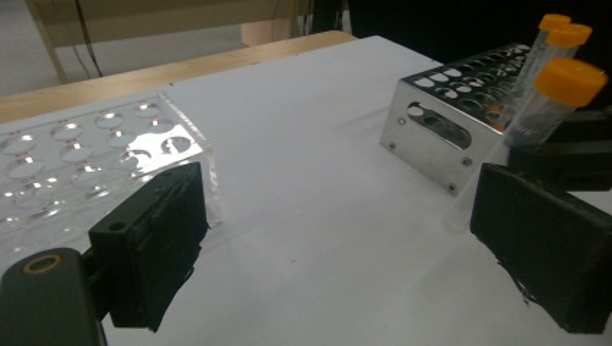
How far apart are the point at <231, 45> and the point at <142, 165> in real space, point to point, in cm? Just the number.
226.1

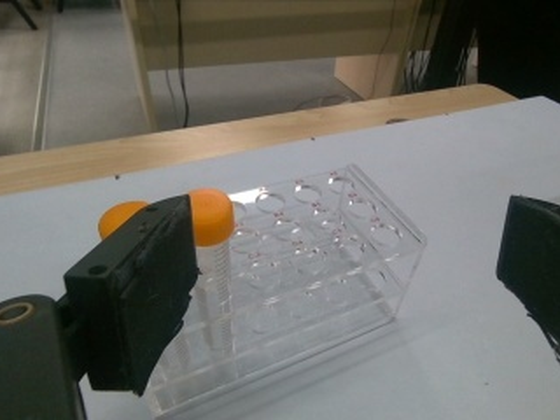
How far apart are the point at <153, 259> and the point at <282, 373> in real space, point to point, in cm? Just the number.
16.6

